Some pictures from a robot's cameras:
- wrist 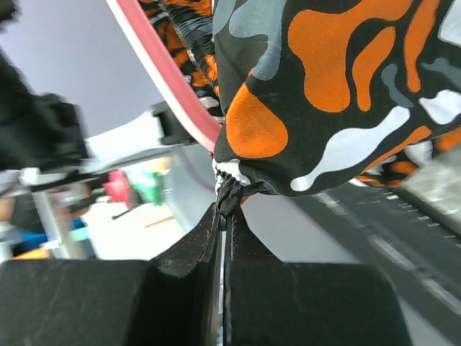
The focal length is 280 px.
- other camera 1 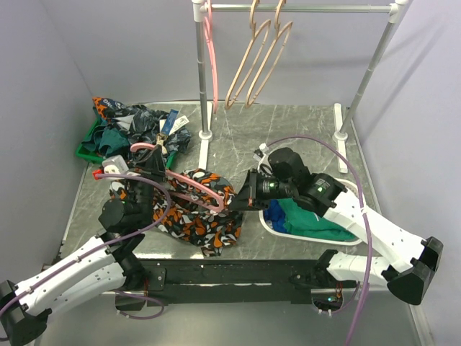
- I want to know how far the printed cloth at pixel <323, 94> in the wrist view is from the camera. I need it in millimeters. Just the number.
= 118
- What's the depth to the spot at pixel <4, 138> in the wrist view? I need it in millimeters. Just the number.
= 232
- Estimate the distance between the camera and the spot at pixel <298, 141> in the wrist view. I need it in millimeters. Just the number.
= 117
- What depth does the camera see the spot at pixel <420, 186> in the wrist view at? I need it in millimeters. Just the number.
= 304
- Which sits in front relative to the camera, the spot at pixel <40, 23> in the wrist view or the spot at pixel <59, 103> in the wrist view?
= spot at pixel <59, 103> in the wrist view
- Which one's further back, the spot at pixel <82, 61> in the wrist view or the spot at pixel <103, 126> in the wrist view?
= spot at pixel <103, 126> in the wrist view
